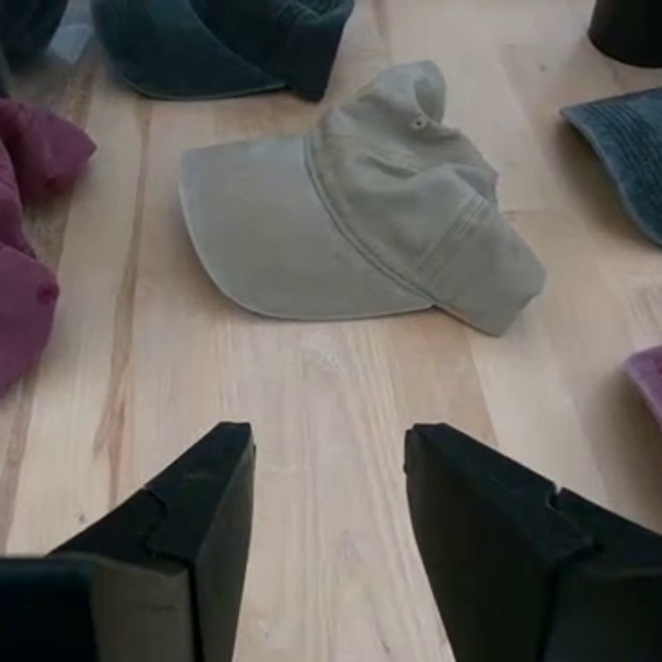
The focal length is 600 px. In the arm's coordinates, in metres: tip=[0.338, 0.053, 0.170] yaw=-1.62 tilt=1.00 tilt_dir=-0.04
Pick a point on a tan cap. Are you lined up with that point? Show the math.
Tan cap: at (361, 203)
Going straight down, the gripper lands at: (304, 625)
Offset right in the image ≈ 0.034 m
Offset up in the image ≈ 0.197 m
Image right, in the arm's axes = (cos(yaw), sin(yaw)) = (cos(-1.62), sin(-1.62)) = (-0.049, -0.999)
Image up, in the arm's axes = (-sin(yaw), cos(yaw)) = (0.999, -0.049)
Move = offset right · image right + offset up · image up = 0.034 · (-0.049, -0.999) + 0.197 · (0.999, -0.049) = (0.195, -0.044) m
Target = tip + move = (0.338, 0.053) + (0.195, -0.044) = (0.533, 0.009) m
Length of the move = √(0.195² + (-0.044)²) = 0.200 m
Lined up (within 0.02 m)? 0.200 ≥ 0.02, so no
